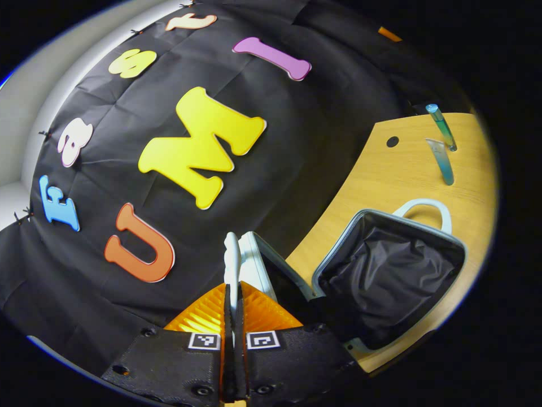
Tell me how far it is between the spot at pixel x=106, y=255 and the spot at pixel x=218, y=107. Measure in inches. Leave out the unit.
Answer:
28.4
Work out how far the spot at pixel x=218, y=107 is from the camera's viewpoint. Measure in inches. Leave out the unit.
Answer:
17.1
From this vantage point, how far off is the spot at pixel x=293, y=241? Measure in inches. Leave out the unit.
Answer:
22.5
